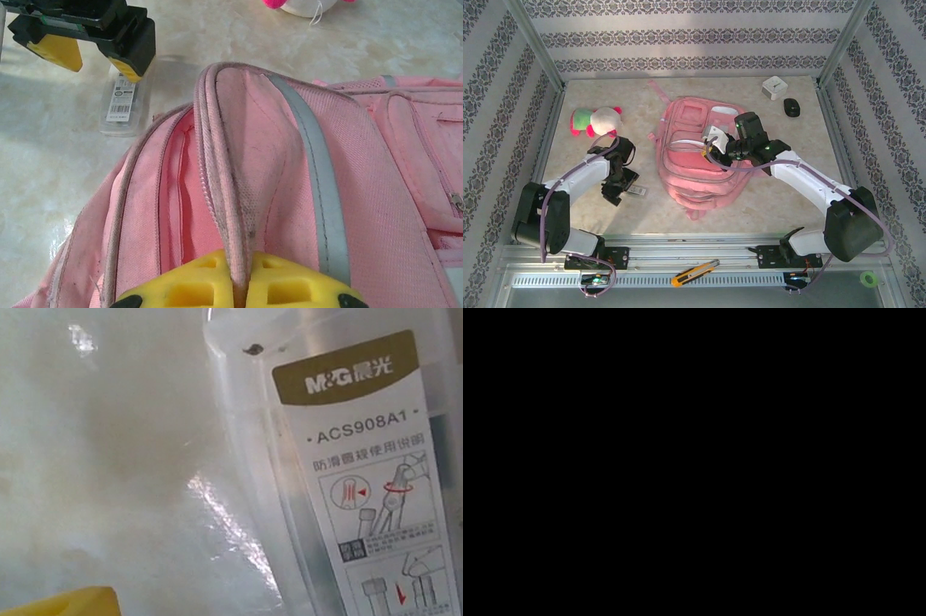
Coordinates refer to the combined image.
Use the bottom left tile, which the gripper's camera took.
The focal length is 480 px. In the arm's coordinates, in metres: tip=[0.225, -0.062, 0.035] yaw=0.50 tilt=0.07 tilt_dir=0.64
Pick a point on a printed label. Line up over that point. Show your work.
Printed label: pixel (362, 509)
Where the gripper would land: (290, 534)
Gap right in the image ≈ 0.013 m
Gap up in the image ≈ 0.019 m
Image right, in the arm's axes = (cos(yaw), sin(yaw)) = (cos(0.50), sin(0.50)) = (0.878, 0.479)
Image up, in the arm's axes = (-sin(yaw), cos(yaw)) = (-0.479, 0.878)
Move = gap right * image right + gap up * image up = 0.013 * (0.878, 0.479) + 0.019 * (-0.479, 0.878) = (0.002, 0.023) m
New position = tip + move = (0.225, -0.062) + (0.002, 0.023) = (0.227, -0.039) m
Distance to move = sqrt(0.002^2 + 0.023^2) = 0.023 m
Lined up already (within 0.02 m)? 0.023 >= 0.02, so no
